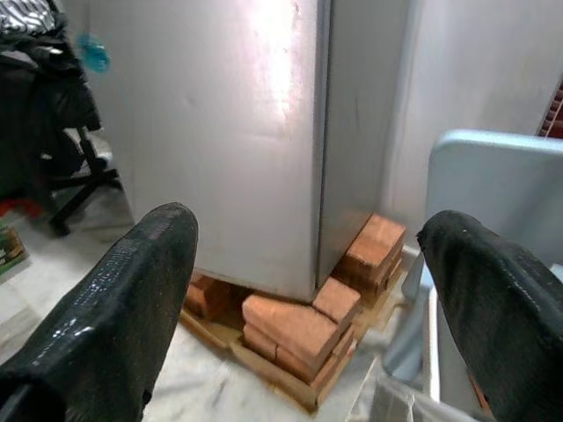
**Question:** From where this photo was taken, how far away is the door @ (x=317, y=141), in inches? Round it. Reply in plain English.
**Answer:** The camera sees the door @ (x=317, y=141) at a depth of 21 in.

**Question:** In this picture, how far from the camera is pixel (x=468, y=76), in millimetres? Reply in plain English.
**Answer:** Pixel (x=468, y=76) is at a depth of 734 mm.

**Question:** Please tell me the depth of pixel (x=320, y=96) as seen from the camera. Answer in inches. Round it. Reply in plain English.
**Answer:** Measured from the camera, pixel (x=320, y=96) is 19 in away.

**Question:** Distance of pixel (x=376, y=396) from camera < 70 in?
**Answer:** yes

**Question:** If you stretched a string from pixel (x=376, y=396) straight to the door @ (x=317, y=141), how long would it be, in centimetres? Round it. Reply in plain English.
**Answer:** The real-world distance between pixel (x=376, y=396) and the door @ (x=317, y=141) is approximately 60 cm.

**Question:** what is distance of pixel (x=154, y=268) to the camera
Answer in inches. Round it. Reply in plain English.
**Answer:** From the viewpoint of this photo, pixel (x=154, y=268) is 3 in away.

